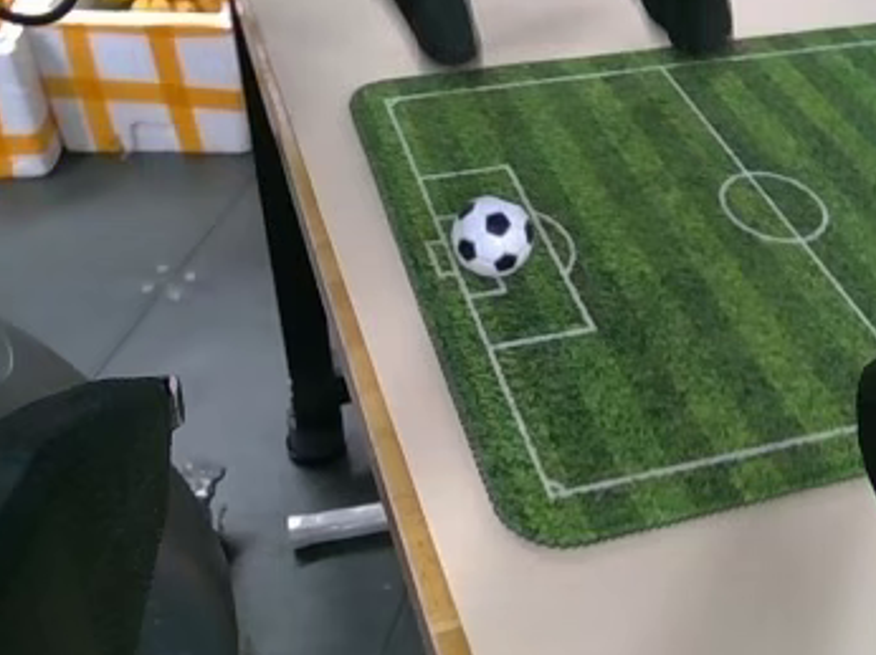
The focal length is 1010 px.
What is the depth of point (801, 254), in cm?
28.9
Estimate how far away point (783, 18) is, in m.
0.394
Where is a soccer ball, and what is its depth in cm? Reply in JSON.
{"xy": [489, 238], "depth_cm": 26.5}
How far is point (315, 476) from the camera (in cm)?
111.2
